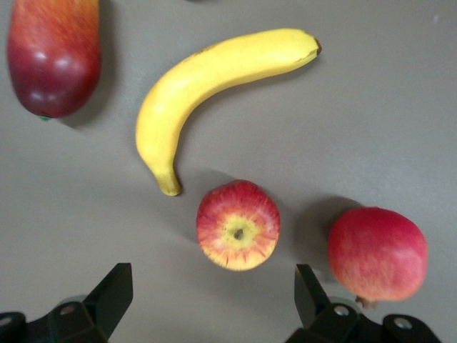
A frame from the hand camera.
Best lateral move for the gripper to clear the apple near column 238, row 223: left.
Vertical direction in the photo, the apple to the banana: up.
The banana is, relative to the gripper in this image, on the right.
